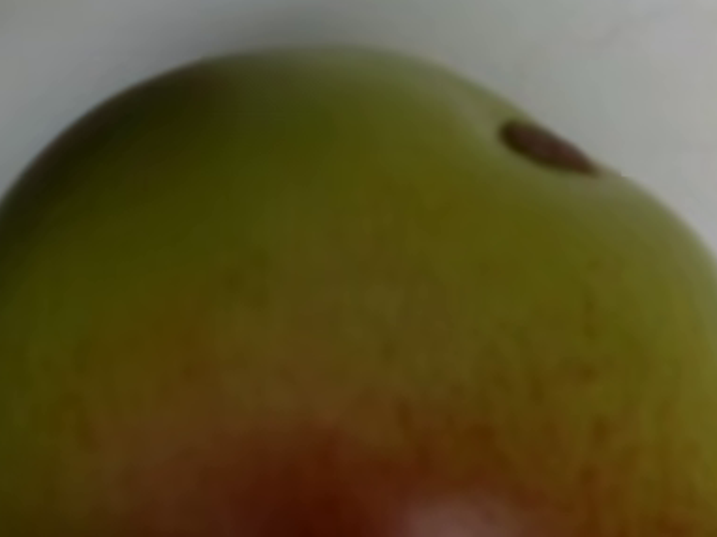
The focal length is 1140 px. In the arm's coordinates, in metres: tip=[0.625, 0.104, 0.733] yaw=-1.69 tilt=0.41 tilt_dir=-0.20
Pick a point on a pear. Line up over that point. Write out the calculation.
Pear: pixel (348, 335)
Going straight down, the gripper lands at: (365, 431)
Offset right in the picture: about -0.004 m
Offset up in the picture: about 0.018 m
Picture right, in the arm's axes = (cos(yaw), sin(yaw)) = (cos(-1.69), sin(-1.69)) = (-0.119, -0.993)
Picture up, in the arm's axes = (-sin(yaw), cos(yaw)) = (0.993, -0.119)
Move = offset right * picture right + offset up * picture up = -0.004 * (-0.119, -0.993) + 0.018 * (0.993, -0.119) = (0.018, 0.002) m
Target = tip + move = (0.625, 0.104) + (0.018, 0.002) = (0.643, 0.106) m
Distance to move = sqrt(0.018^2 + 0.002^2) = 0.018 m
Lined up already (within 0.02 m)? 0.018 < 0.02, so yes
